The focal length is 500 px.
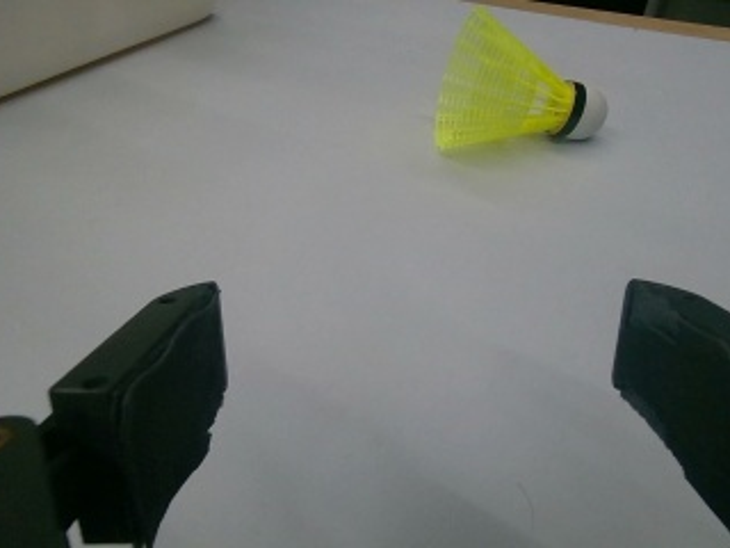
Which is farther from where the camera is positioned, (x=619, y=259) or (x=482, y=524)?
(x=619, y=259)

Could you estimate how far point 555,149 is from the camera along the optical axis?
0.247m

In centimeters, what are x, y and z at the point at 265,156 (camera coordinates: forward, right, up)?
(25.4, -5.0, 6.0)

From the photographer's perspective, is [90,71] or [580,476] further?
[90,71]

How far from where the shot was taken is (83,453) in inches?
2.49

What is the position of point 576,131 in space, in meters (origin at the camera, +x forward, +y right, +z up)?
(0.238, 0.103, 0.069)

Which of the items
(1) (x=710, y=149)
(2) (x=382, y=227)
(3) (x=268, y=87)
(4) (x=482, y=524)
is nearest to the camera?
(4) (x=482, y=524)

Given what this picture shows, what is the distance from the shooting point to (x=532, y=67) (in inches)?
8.87

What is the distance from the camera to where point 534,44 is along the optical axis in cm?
35.1

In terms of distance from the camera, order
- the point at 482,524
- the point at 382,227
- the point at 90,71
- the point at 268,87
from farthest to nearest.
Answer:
the point at 90,71, the point at 268,87, the point at 382,227, the point at 482,524

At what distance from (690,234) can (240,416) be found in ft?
0.606

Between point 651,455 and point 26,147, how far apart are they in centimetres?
32.1

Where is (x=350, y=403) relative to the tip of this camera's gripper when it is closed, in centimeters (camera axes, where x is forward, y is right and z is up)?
(3.7, -1.6, -3.2)

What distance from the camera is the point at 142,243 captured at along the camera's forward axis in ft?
0.683

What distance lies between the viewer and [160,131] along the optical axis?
0.916ft

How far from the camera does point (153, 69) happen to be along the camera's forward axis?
34.5 centimetres

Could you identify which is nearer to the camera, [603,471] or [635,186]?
[603,471]

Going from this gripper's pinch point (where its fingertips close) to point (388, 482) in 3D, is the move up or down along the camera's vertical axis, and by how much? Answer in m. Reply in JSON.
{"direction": "down", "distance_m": 0.049}

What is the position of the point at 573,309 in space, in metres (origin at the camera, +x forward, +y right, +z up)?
(0.171, 0.073, -0.012)

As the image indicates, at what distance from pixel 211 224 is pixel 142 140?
0.313 feet

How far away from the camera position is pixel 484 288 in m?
0.180

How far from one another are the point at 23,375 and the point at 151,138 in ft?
0.509

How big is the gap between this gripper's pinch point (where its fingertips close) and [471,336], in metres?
0.059

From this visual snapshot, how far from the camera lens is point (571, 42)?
1.157ft

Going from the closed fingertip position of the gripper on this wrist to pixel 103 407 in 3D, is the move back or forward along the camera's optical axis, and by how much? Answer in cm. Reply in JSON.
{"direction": "back", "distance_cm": 5.1}

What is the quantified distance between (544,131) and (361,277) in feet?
0.413

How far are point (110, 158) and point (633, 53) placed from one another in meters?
0.336
